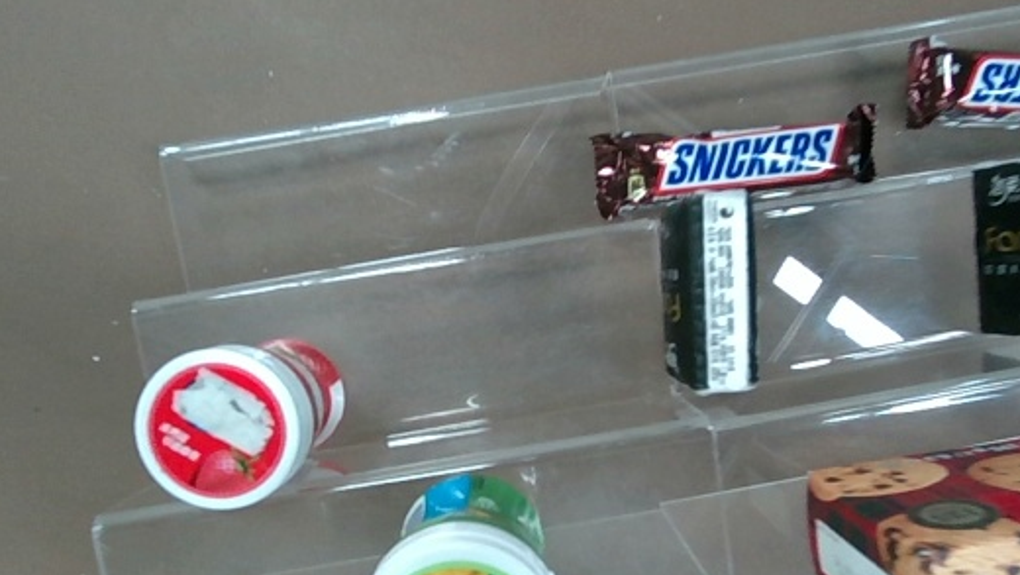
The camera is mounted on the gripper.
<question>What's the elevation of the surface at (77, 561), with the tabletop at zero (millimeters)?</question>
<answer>About 0 millimetres</answer>
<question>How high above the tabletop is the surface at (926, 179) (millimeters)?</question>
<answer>About 15 millimetres</answer>
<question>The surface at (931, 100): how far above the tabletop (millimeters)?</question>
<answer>About 42 millimetres</answer>
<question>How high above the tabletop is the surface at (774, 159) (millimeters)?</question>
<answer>About 49 millimetres</answer>
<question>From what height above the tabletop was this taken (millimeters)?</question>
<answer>About 422 millimetres</answer>
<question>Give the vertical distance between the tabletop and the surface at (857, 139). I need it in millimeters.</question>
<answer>About 47 millimetres</answer>
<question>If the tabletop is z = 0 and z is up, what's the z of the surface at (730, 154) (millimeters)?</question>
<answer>About 49 millimetres</answer>
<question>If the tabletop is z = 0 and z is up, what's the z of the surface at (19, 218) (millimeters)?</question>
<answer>About 0 millimetres</answer>
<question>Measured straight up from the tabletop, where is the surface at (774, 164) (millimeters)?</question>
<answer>About 49 millimetres</answer>
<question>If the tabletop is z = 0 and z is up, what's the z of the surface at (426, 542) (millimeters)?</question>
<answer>About 226 millimetres</answer>
